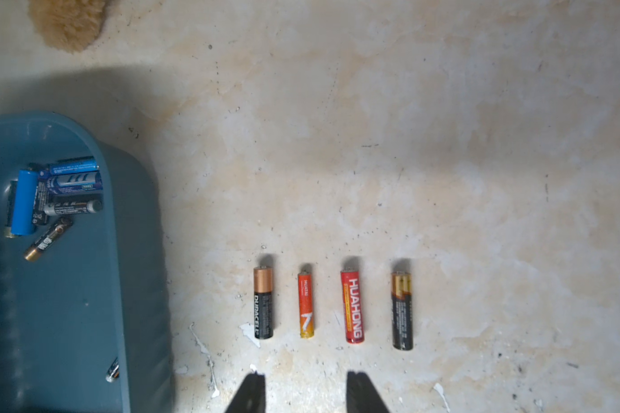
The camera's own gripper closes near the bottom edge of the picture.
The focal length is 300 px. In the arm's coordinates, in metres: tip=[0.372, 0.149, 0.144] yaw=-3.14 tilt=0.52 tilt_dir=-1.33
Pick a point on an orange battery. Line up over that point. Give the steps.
Orange battery: pixel (305, 283)
Going straight down, the gripper lands at: (321, 300)
Offset right in the picture ~ -0.011 m
Offset up in the picture ~ 0.013 m
Picture right, in the arm's axes = (cos(yaw), sin(yaw)) = (cos(-3.14), sin(-3.14)) = (-1.000, -0.002)
Picture up, in the arm's axes = (-sin(yaw), cos(yaw)) = (0.002, -1.000)
Move = offset right * picture right + offset up * picture up = -0.011 * (-1.000, -0.002) + 0.013 * (0.002, -1.000) = (0.011, -0.013) m
New position = tip + move = (0.372, 0.149) + (0.011, -0.013) = (0.383, 0.136) m
Length of the move = sqrt(0.011**2 + (-0.013)**2) = 0.017 m
Lined up before the move (within 0.02 m)? 0.017 < 0.02, so yes
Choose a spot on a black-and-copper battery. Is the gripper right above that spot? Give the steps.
Black-and-copper battery: pixel (263, 277)
Going straight down, the gripper lands at: (321, 300)
Offset right in the picture ~ -0.041 m
Offset up in the picture ~ 0.016 m
Picture right, in the arm's axes = (cos(yaw), sin(yaw)) = (cos(-3.14), sin(-3.14)) = (-1.000, -0.002)
Picture up, in the arm's axes = (-sin(yaw), cos(yaw)) = (0.002, -1.000)
Move = offset right * picture right + offset up * picture up = -0.041 * (-1.000, -0.002) + 0.016 * (0.002, -1.000) = (0.041, -0.016) m
New position = tip + move = (0.372, 0.149) + (0.041, -0.016) = (0.413, 0.133) m
Length of the move = sqrt(0.041**2 + (-0.016)**2) = 0.044 m
Lined up (within 0.02 m)? 0.044 >= 0.02, so no
